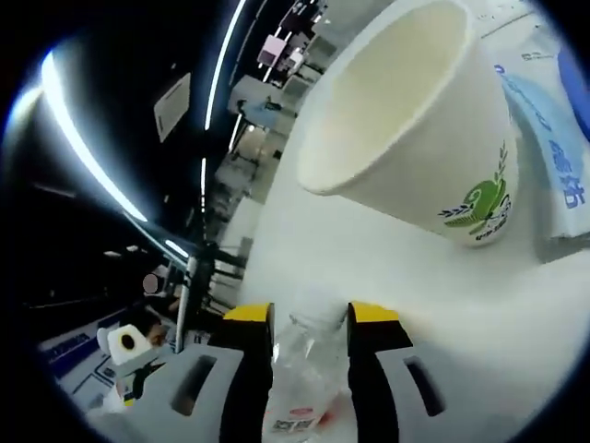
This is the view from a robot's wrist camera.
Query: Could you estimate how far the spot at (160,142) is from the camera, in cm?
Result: 270.1 cm
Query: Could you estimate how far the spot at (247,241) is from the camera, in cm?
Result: 180.8 cm
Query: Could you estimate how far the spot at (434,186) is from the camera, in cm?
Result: 3.0 cm
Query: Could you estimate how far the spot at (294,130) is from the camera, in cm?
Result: 65.4 cm
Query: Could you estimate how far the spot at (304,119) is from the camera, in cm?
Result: 56.2 cm
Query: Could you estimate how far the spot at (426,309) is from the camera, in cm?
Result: 7.6 cm
